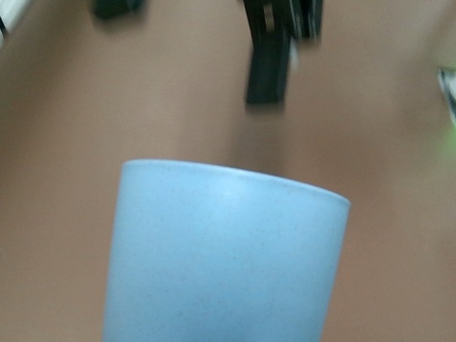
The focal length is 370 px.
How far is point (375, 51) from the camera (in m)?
0.883
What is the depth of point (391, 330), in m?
0.522
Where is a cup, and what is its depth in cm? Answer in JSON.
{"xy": [221, 304], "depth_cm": 9.6}
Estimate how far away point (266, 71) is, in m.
0.334
